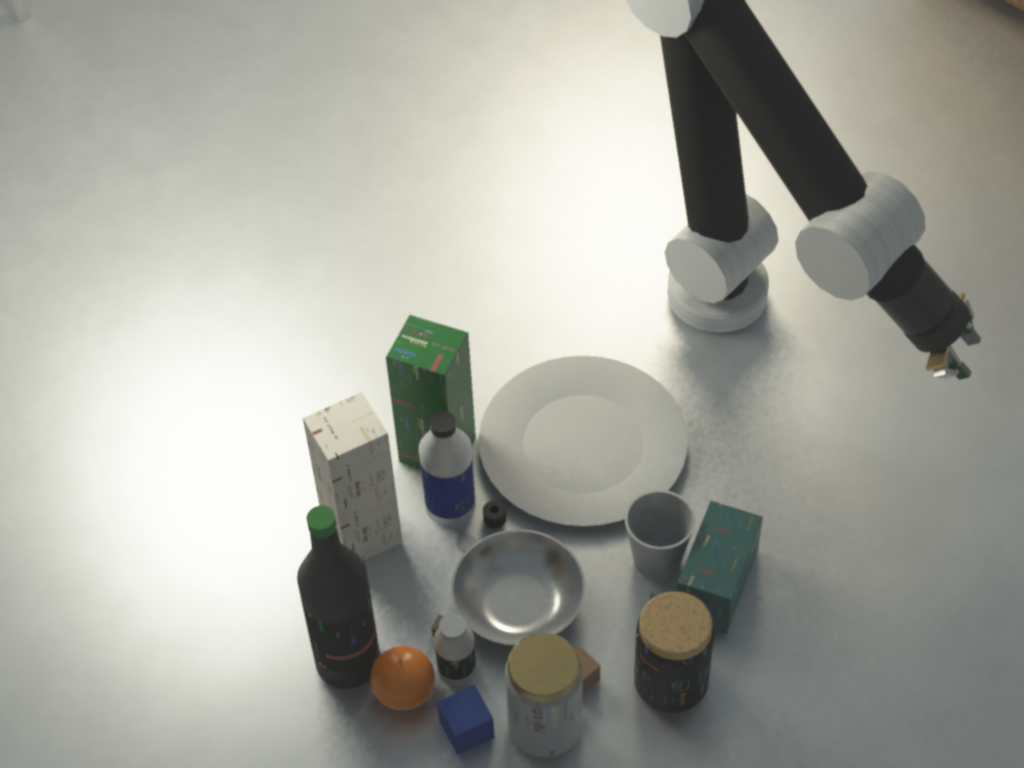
Estimate, in the real 3D scene, the distance from the cup at (x=659, y=532) to the box at (x=355, y=474). Report lengths in metres.
=> Around 0.38 m.
How far is point (x=833, y=119) away from the bowl at (x=517, y=586)? Report lengths in metres.
=> Approximately 0.89 m.
What distance is point (x=673, y=84) from the camera at? Report lengths in metres.
=> Looks like 2.26 m.
Estimate how far from the lens the bowl at (x=517, y=586) is. Report lengths in metres.
=> It's 2.28 m away.
